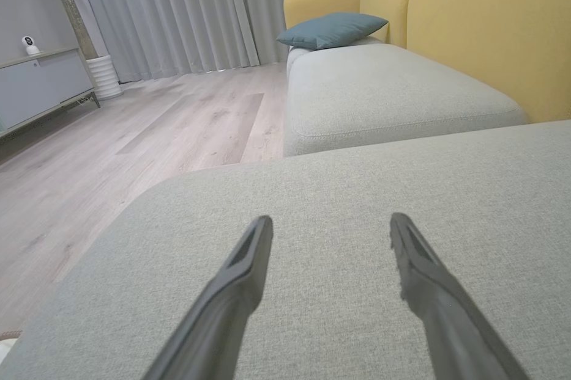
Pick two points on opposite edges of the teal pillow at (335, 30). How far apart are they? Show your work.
True size ≈ 65.0 cm
Edge pixels: (277, 38), (387, 23)
Size in the image = √((387 - 277)² + (38 - 23)²) = 111 px
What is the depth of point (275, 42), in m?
3.413
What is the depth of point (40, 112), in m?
1.941
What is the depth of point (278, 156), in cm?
134.3
